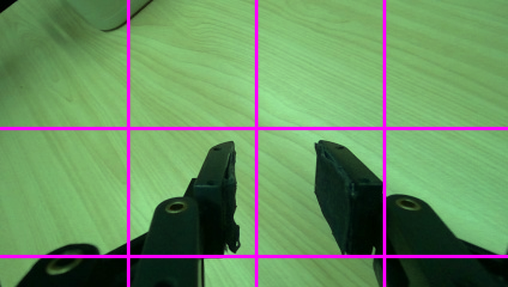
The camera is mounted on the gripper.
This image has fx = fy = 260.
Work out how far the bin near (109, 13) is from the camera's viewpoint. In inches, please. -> approximately 12.0 inches
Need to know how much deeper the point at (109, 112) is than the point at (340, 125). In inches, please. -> approximately 2.7 inches
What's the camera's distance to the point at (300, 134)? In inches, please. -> approximately 7.7 inches
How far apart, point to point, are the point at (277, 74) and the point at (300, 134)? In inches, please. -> approximately 2.5 inches
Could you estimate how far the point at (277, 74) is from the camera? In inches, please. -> approximately 8.9 inches
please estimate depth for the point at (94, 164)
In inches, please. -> approximately 9.2 inches
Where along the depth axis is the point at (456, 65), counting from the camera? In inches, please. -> approximately 7.4 inches
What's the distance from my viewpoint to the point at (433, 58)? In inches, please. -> approximately 7.7 inches
